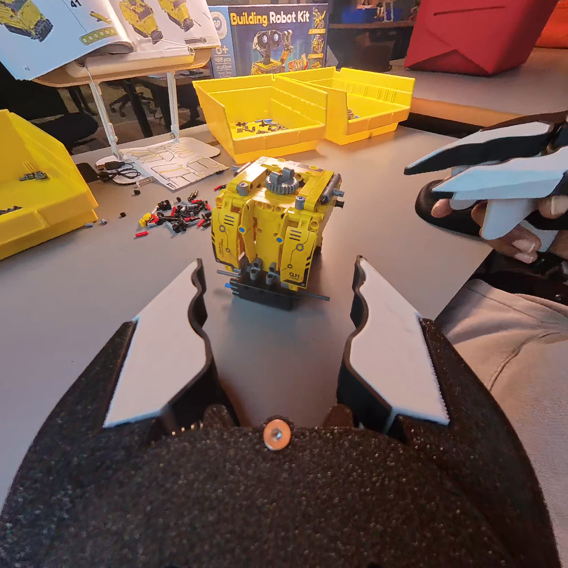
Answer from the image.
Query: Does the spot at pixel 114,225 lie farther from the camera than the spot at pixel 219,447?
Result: Yes.
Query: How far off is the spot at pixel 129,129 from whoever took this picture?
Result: 2872 mm.
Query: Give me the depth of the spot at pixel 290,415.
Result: 179 mm.
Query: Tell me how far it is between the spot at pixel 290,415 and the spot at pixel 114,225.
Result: 361 mm.
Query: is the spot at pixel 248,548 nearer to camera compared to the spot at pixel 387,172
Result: Yes.
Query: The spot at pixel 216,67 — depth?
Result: 621 mm.
